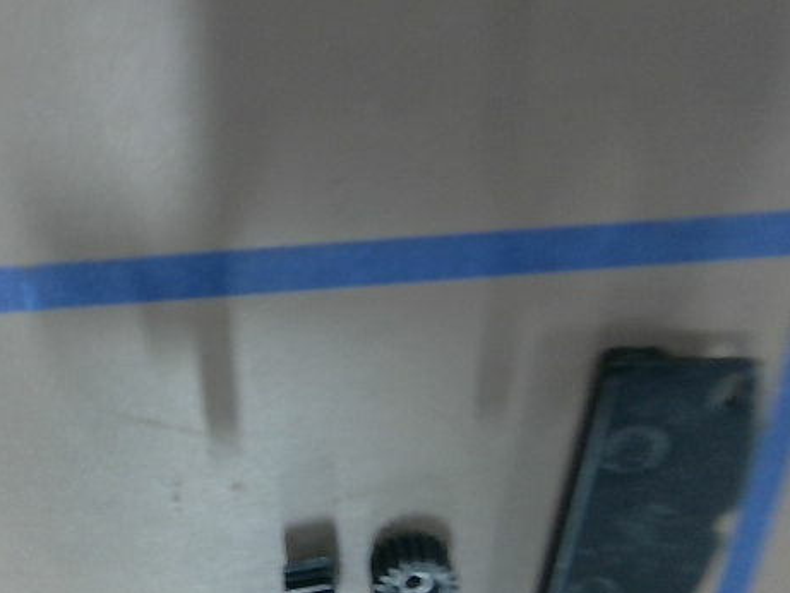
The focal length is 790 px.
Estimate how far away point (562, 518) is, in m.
0.20
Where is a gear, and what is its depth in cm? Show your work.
Pixel: (413, 583)
Edge pixels: (373, 578), (453, 573)
Span in the image = √((453 − 373)² + (578 − 573)²) = 80 px
True span ≈ 2.0 cm
Depth = focal length × true span ÷ span in the image = 790 × 2.0 ÷ 80 = 19.8 cm
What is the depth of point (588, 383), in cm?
18.3
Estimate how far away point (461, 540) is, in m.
0.20
